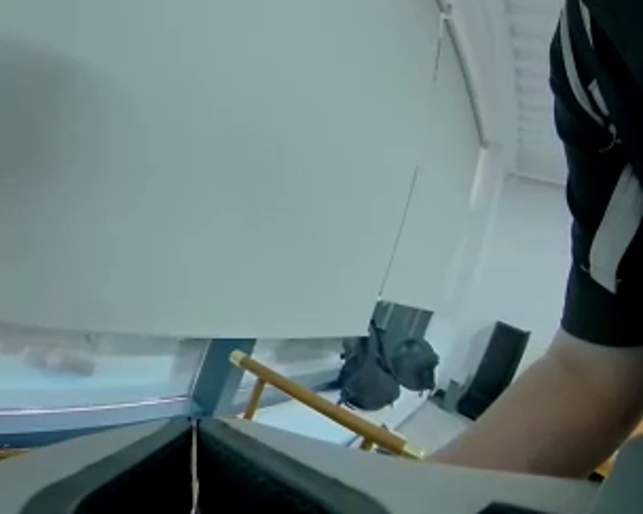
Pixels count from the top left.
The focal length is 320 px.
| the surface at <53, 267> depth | 0.390m |
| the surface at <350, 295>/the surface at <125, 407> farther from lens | the surface at <350, 295> |
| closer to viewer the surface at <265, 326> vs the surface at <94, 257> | the surface at <94, 257> |
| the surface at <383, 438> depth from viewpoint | 0.491m |
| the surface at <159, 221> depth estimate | 0.550m |
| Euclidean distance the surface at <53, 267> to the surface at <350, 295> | 1.118m |
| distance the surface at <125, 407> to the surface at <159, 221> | 0.603m |
